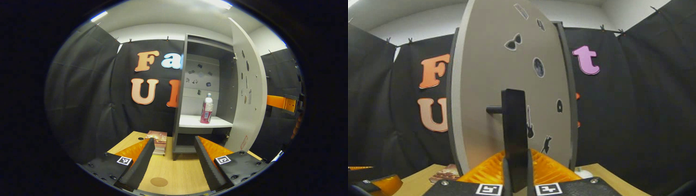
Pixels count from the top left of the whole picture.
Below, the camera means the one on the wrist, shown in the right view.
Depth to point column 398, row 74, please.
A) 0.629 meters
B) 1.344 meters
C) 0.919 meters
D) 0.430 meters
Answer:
C
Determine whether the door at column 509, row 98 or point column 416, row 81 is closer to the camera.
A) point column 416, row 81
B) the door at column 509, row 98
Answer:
B
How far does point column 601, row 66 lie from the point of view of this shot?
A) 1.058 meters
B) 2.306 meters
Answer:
A
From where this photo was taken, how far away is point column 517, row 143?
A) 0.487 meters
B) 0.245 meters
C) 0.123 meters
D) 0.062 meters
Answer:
C
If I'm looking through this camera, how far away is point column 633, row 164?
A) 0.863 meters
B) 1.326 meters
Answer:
A
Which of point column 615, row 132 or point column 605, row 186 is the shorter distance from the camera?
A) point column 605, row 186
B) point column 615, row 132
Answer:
A
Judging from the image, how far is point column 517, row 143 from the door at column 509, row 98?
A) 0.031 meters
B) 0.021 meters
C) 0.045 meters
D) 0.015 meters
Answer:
C
